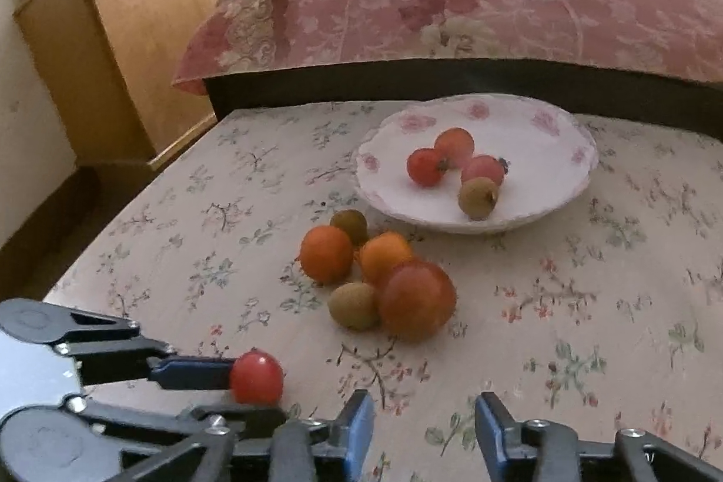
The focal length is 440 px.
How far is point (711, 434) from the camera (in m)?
0.176
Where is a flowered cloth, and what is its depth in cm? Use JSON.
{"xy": [632, 307], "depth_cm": 23.4}
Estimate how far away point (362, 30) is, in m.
0.394
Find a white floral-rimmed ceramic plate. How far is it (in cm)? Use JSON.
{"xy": [551, 153], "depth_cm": 32.0}
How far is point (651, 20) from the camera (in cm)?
28.5
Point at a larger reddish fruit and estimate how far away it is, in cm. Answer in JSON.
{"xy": [417, 296], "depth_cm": 22.3}
